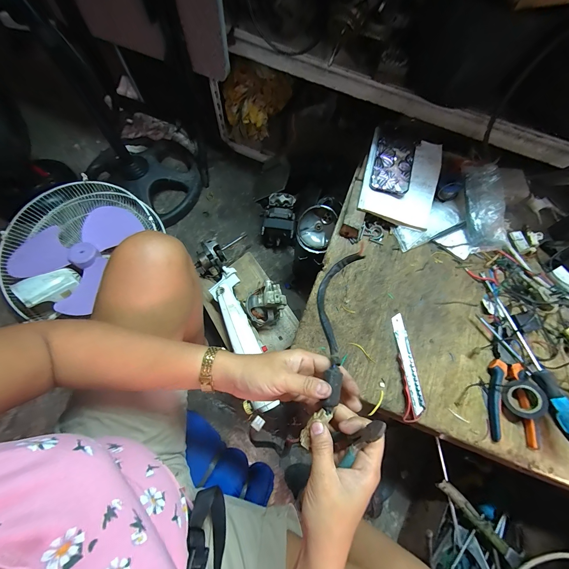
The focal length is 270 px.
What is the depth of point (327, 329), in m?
0.324
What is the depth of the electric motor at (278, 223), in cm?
87.9
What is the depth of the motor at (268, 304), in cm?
62.3
